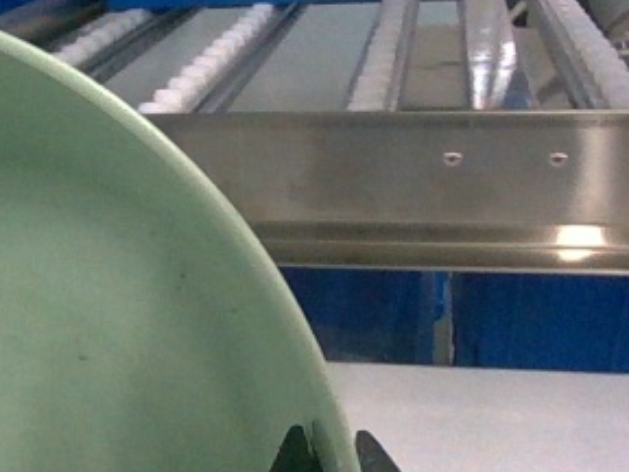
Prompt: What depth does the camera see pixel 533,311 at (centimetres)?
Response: 86.1 centimetres.

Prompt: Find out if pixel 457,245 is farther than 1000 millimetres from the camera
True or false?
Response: False.

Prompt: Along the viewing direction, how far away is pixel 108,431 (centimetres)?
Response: 12.1 centimetres.

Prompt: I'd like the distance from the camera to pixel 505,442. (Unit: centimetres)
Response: 54.2 centimetres.

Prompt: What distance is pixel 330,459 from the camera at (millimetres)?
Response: 83 millimetres.

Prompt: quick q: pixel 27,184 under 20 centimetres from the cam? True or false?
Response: True.

